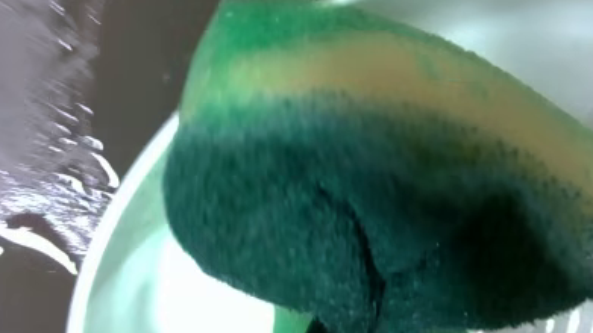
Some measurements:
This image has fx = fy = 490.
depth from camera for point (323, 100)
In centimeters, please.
7.2
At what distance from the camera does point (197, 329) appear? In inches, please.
4.8
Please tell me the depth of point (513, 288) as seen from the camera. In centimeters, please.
6.8
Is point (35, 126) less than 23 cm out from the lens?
yes
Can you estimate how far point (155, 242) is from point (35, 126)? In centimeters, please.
3.3
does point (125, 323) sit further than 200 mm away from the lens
no
